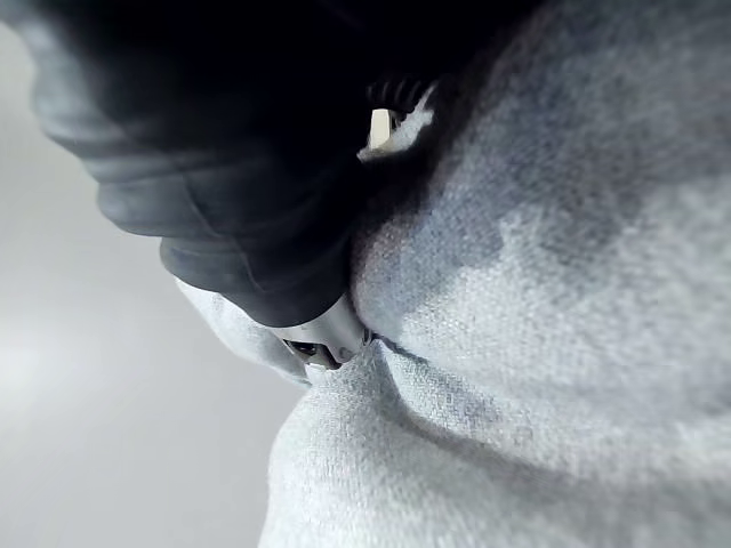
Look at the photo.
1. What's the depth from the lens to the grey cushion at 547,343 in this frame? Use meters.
approximately 0.045 meters
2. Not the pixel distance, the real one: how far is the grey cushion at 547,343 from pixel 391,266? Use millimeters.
approximately 28 millimeters
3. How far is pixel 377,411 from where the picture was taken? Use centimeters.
approximately 7.6 centimeters
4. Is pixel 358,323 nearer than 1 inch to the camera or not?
no
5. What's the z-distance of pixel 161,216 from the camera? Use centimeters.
approximately 5.0 centimeters
